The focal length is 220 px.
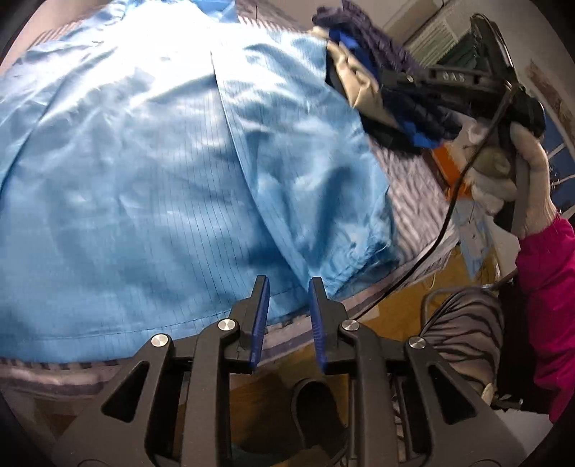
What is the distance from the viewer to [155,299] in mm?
118

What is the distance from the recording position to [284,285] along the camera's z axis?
165mm

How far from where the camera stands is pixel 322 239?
0.635ft

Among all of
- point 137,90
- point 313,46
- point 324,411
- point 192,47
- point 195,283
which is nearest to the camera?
point 195,283

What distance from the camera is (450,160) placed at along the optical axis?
1362mm

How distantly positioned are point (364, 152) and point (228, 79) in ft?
0.669

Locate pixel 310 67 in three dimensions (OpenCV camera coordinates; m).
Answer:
(0.036, -0.257, 0.294)

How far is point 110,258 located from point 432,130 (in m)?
0.494

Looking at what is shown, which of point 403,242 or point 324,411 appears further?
point 324,411

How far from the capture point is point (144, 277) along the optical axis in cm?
12.0

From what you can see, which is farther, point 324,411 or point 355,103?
point 324,411

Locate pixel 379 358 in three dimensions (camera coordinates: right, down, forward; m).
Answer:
(0.031, 0.045, 0.061)

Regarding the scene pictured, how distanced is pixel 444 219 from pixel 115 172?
515 millimetres

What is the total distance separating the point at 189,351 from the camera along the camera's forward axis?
0.069 metres

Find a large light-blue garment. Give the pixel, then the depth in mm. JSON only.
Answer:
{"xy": [151, 173], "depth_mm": 150}

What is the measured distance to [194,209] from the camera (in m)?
0.156

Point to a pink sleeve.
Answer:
(547, 306)

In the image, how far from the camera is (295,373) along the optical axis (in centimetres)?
45.9

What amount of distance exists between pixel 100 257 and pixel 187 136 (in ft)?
0.425
